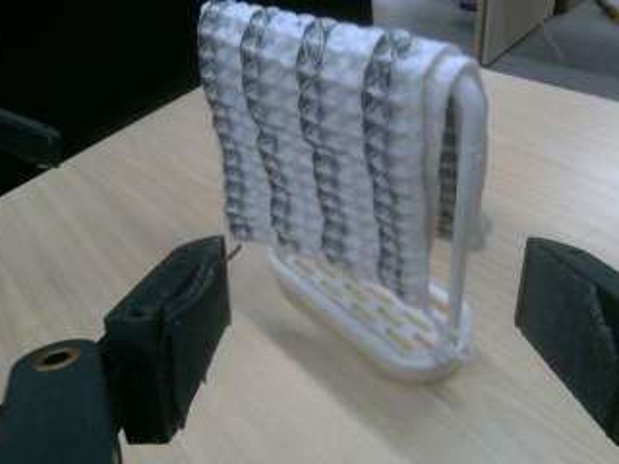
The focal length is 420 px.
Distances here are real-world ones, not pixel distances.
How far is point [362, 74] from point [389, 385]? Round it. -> Roughly 19 centimeters
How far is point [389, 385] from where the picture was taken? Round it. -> Roughly 26 centimeters
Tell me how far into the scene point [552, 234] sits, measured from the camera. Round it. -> Roughly 31 centimeters
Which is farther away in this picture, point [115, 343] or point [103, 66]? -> Point [103, 66]
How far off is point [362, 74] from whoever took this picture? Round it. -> Roughly 15 centimeters
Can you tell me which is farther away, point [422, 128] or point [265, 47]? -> Point [265, 47]
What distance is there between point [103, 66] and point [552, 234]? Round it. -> Roughly 97 centimeters
